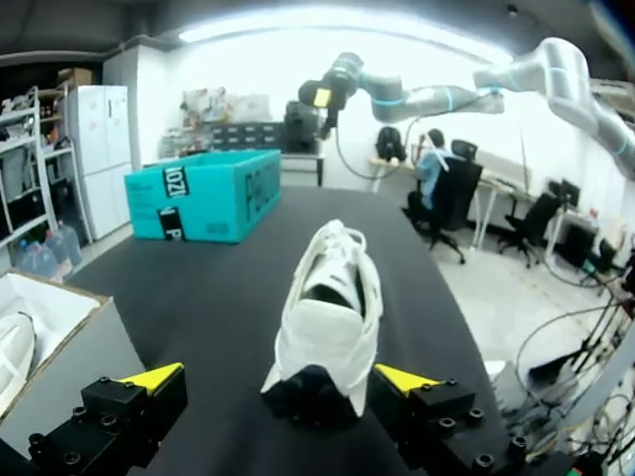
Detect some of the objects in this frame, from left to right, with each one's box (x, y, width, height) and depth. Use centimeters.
1. plastic water bottle: [44, 229, 28, 50], 171.4 cm
2. plastic water bottle: [57, 221, 26, 45], 189.5 cm
3. white refrigerator: [64, 85, 68, 155], 201.3 cm
4. teal cardboard box: [125, 150, 156, 93], 47.7 cm
5. white sneaker: [261, 220, 122, 197], 15.6 cm
6. black backpack: [375, 126, 32, 36], 245.7 cm
7. black office chair: [412, 158, 70, 106], 173.4 cm

